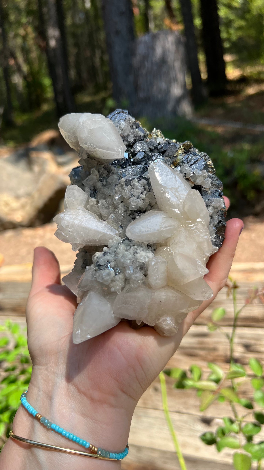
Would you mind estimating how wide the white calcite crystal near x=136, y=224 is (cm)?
9.1
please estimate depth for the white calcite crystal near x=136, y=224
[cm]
25.5
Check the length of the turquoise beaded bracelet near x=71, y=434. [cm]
6.0
